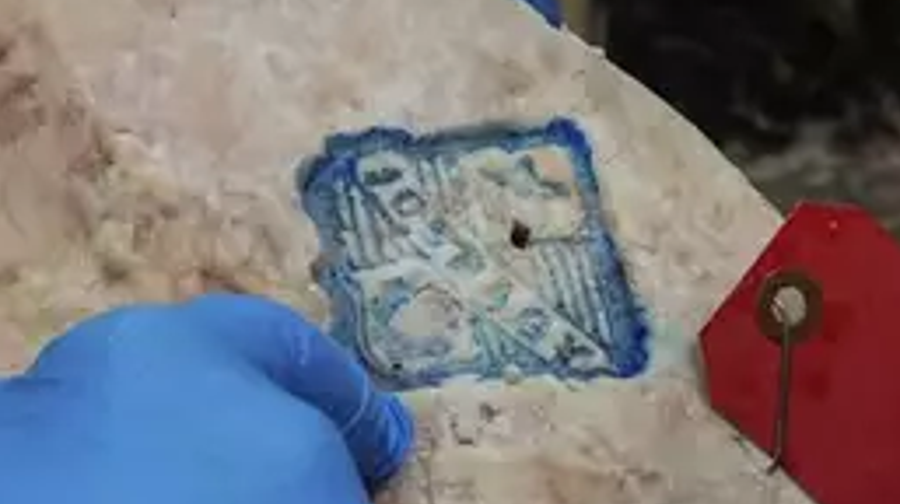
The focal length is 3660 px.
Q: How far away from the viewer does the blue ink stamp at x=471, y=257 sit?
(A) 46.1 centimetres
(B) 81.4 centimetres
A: (B) 81.4 centimetres
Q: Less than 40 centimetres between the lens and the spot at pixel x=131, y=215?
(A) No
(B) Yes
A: (A) No
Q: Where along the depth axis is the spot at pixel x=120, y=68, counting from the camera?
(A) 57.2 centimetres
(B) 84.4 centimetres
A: (B) 84.4 centimetres
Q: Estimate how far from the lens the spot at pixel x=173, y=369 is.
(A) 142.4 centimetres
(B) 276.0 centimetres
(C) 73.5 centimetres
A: (C) 73.5 centimetres
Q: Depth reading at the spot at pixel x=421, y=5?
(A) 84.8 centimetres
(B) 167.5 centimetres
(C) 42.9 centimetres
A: (A) 84.8 centimetres
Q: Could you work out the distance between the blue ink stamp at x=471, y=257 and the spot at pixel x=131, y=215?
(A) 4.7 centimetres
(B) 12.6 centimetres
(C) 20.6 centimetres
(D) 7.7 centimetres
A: (D) 7.7 centimetres
